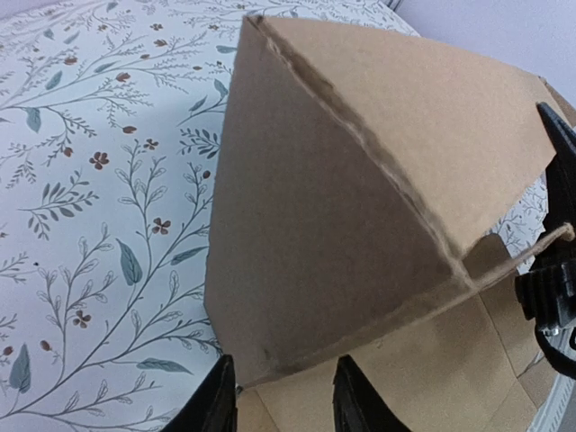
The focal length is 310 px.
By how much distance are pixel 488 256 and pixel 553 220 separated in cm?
19.9

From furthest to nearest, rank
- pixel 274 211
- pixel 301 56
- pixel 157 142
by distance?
pixel 157 142 > pixel 274 211 > pixel 301 56

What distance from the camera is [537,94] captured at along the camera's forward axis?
0.15 m

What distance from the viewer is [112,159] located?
0.716 feet

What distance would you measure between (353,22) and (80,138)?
0.50 m

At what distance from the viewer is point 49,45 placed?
0.817ft

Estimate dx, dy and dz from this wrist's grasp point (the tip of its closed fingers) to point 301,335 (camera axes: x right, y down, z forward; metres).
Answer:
(0.004, -0.019, -0.013)

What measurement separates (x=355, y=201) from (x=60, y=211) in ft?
0.73

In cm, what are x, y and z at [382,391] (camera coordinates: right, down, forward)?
(7.4, 13.7, 20.0)

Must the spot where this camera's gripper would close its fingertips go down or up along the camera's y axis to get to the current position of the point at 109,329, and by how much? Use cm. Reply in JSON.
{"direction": "down", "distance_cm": 2.3}

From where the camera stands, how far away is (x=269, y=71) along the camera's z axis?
0.06 metres

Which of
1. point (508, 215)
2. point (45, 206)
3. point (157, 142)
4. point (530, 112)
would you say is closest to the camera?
point (530, 112)

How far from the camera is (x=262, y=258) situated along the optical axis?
8.9 cm

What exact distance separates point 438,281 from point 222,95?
0.29 metres

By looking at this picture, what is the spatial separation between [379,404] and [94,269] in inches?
7.54

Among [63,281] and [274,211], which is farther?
[63,281]

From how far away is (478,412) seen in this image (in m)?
0.21

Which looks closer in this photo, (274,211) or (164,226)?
(274,211)

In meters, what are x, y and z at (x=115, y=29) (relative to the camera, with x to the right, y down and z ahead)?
(-0.208, -0.223, 0.291)

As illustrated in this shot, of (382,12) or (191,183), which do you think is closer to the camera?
(191,183)

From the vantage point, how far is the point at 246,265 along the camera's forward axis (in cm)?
10.2

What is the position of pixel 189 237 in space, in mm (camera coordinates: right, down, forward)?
(-69, 18, 213)

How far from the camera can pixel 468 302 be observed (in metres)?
0.27

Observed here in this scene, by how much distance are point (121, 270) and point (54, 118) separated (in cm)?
16.1

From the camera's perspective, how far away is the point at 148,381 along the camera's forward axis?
159 millimetres

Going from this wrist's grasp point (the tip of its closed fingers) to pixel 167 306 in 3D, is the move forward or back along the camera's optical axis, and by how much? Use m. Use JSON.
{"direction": "forward", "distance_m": 0.093}

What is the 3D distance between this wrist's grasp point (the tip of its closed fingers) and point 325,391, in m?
0.12
